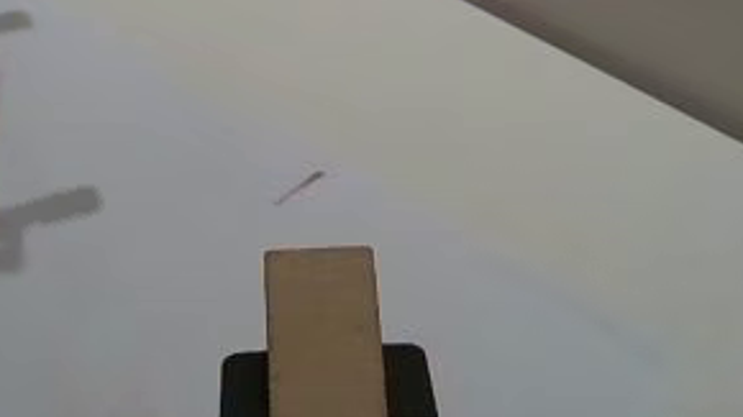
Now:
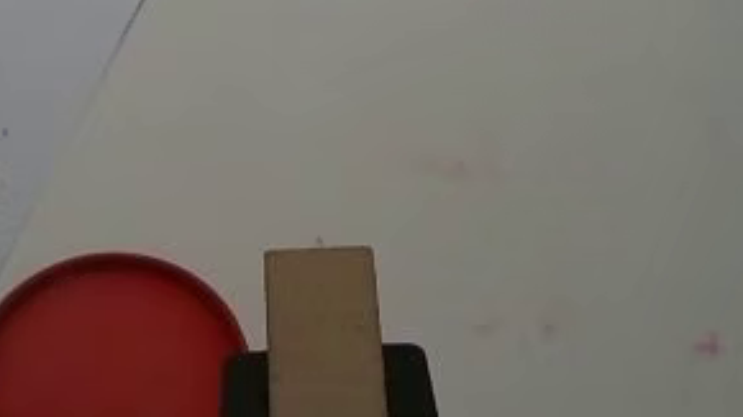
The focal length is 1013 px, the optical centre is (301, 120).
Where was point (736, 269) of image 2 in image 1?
out of view
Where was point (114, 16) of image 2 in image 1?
out of view
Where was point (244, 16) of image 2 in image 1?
out of view
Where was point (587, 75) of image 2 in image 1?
out of view
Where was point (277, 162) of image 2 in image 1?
out of view
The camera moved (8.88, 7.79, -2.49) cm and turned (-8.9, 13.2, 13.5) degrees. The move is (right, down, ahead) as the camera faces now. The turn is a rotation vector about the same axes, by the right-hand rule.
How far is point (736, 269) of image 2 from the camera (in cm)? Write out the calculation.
Match in image 1: out of view, so can't triangulate
Depth by eye ≈ 28.6 cm
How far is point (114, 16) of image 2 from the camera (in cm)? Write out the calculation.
Match in image 1: out of view, so can't triangulate
Depth by eye ≈ 31.3 cm
